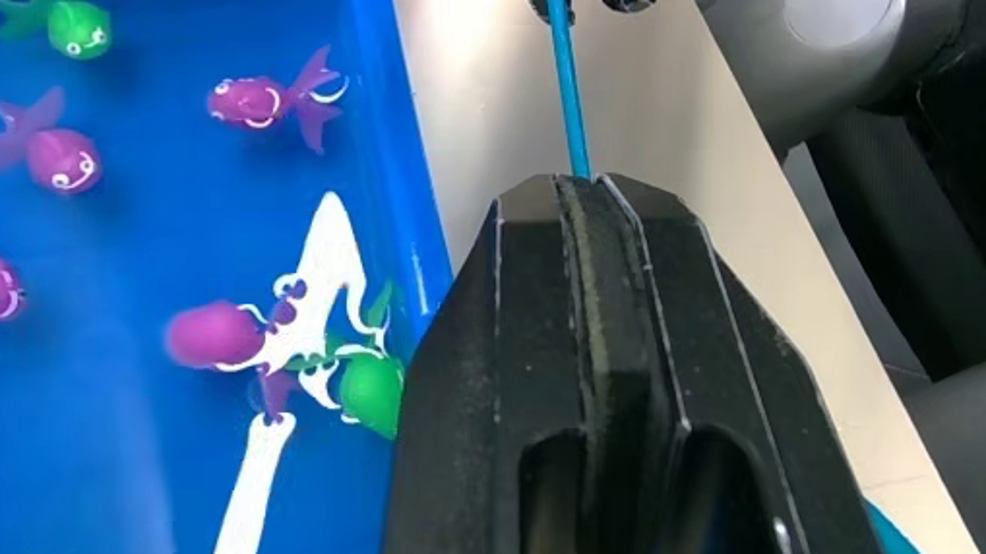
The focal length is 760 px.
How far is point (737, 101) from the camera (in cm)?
27.5
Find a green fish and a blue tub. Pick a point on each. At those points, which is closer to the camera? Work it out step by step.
Green fish: pixel (76, 24), depth ≈ 21.2 cm
Blue tub: pixel (51, 434), depth ≈ 18.2 cm
Comparison: 18.2 < 21.2
Closer: blue tub
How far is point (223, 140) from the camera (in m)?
0.213
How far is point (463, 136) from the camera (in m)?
0.233
